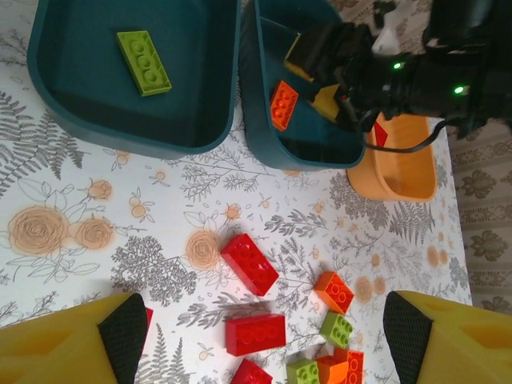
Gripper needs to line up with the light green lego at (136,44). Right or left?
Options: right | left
left
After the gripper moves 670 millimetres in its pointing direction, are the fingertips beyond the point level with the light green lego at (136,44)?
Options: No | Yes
Yes
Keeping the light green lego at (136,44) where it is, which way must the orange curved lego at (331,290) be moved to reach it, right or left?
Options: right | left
left
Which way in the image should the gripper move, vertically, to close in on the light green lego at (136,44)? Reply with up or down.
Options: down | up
up
